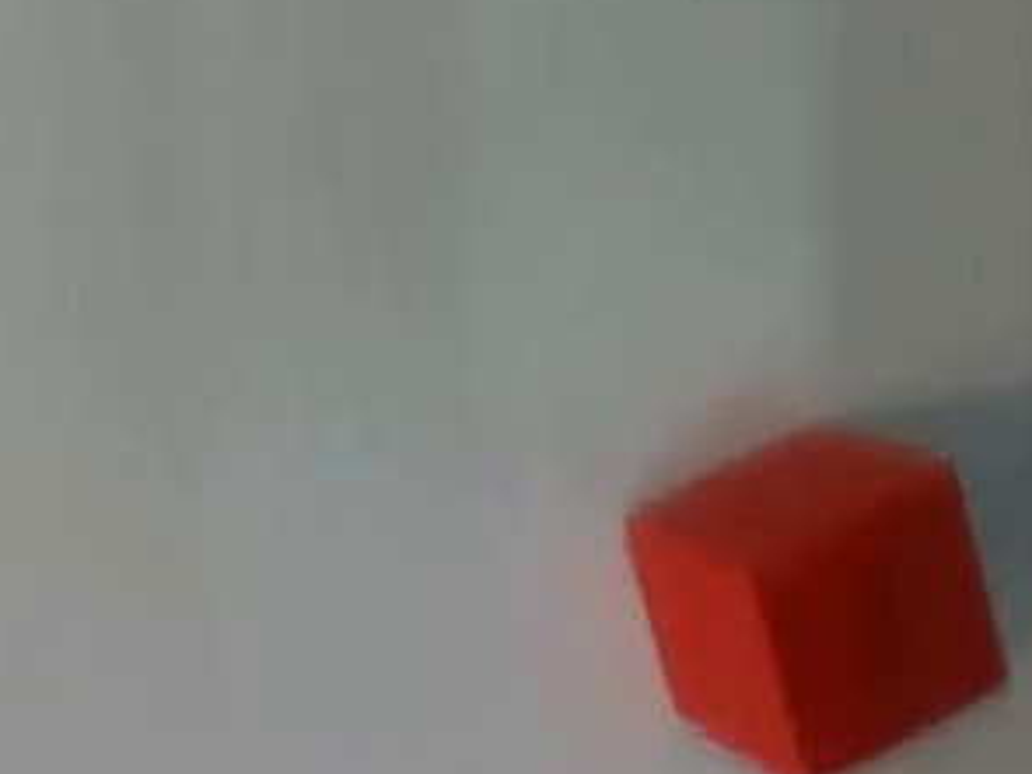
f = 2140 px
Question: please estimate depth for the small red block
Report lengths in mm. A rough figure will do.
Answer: 235 mm

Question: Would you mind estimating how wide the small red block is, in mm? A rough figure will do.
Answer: 39 mm

